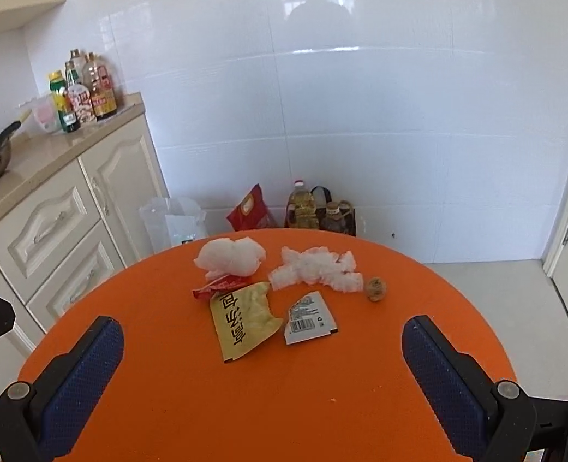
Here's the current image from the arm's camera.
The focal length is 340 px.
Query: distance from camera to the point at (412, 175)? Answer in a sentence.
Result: It's 121.1 centimeters away.
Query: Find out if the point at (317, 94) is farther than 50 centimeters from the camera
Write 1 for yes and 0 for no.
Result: 1
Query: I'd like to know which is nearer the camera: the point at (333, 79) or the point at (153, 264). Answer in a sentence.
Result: It looks like the point at (153, 264) is nearer.
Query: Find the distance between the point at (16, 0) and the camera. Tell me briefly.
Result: 70.0 centimeters, roughly.
